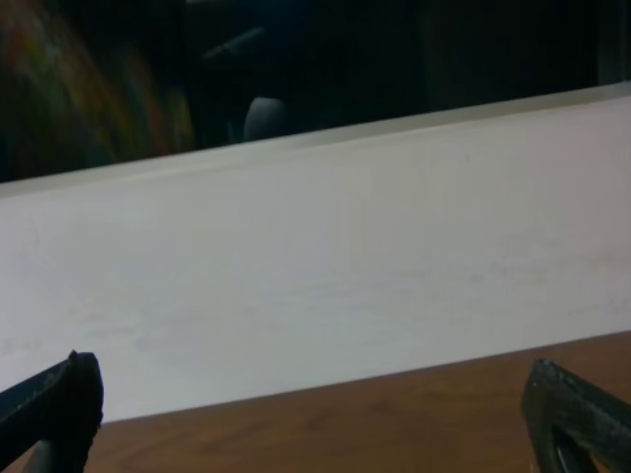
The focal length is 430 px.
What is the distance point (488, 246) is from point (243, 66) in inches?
17.63

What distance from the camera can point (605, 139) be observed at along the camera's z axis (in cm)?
60.6

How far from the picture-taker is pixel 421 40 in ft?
2.080

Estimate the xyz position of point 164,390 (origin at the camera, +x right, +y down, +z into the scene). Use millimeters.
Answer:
(-225, 230, 632)

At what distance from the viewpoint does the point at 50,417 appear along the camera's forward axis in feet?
0.253

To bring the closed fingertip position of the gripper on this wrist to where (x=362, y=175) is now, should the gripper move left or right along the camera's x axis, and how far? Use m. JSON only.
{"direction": "right", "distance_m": 0.066}

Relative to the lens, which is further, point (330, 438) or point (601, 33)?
point (601, 33)

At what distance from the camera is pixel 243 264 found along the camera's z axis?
0.608 meters

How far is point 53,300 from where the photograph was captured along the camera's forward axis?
23.61 inches

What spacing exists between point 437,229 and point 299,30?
355 millimetres

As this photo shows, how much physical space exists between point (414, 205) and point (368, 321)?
0.597 feet

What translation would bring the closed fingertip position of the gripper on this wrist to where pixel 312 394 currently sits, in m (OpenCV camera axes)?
(-0.004, 0.199, 0.534)

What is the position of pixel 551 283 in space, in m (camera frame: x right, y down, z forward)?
(0.351, 0.070, 0.636)

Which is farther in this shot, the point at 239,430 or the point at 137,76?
the point at 137,76

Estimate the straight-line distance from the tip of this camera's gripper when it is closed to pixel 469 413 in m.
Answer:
0.501

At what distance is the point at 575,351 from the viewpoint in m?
0.618

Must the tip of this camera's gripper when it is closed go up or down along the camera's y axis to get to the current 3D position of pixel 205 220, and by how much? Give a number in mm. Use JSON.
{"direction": "up", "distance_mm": 58}

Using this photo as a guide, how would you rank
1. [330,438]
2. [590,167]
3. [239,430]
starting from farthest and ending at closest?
[590,167], [239,430], [330,438]

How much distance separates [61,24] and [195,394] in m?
0.581

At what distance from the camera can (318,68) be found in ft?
2.088

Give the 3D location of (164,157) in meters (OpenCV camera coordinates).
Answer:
(-0.230, -0.121, 0.646)

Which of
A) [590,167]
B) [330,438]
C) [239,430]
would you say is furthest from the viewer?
[590,167]

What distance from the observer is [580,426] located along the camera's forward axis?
0.252 feet

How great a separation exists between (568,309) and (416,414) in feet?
0.982

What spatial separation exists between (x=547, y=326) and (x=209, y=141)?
0.585 metres

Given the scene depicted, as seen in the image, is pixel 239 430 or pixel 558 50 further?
pixel 558 50

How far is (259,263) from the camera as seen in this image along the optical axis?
60.9cm
